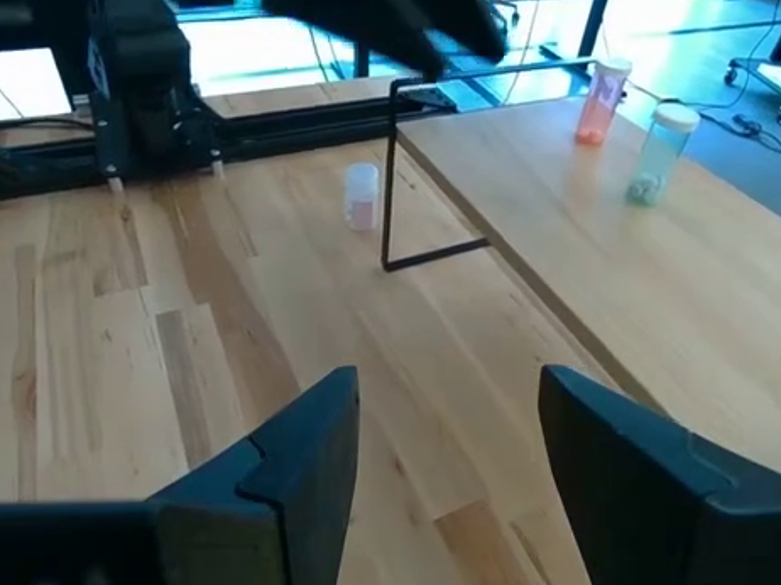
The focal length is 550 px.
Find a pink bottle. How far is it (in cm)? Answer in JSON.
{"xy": [616, 66], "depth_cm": 38.1}
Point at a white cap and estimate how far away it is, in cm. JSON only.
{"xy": [675, 115], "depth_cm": 32.6}
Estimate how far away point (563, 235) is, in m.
0.330
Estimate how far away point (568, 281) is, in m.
0.301
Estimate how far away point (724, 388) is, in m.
0.253
